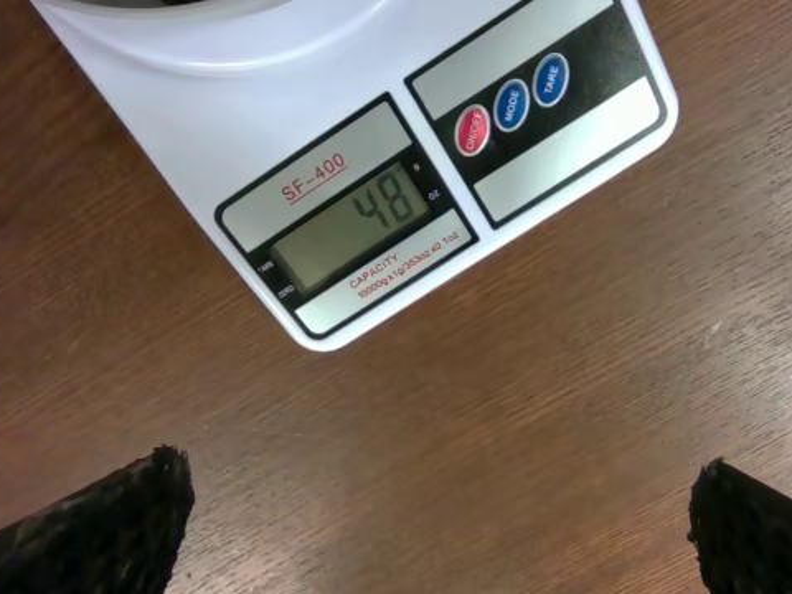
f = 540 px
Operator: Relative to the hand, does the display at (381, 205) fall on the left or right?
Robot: left
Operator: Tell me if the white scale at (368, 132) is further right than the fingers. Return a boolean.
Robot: false
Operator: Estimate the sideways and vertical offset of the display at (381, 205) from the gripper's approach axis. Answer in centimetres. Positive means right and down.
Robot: [-2.2, -2.2]
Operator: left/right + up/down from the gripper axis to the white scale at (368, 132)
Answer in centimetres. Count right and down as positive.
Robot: [-2.5, -4.5]
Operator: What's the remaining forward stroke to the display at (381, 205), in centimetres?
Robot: 10.0
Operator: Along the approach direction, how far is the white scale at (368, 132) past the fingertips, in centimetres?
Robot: 10.2
